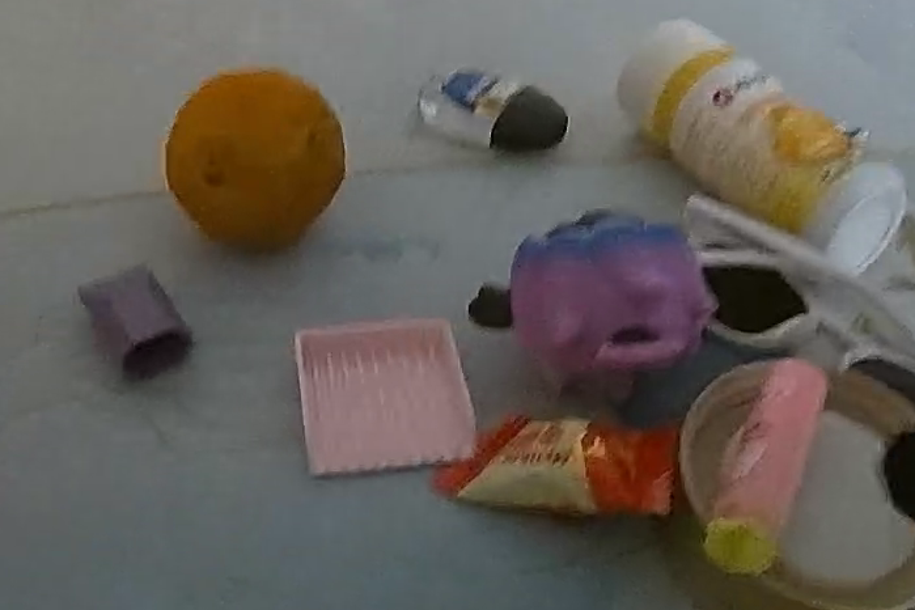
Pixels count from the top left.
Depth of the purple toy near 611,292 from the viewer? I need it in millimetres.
231 millimetres
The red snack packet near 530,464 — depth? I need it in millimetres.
229 millimetres
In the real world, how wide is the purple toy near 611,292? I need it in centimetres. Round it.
5 centimetres
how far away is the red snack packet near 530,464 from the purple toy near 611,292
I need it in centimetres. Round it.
5 centimetres
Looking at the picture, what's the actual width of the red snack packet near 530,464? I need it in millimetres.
21 millimetres
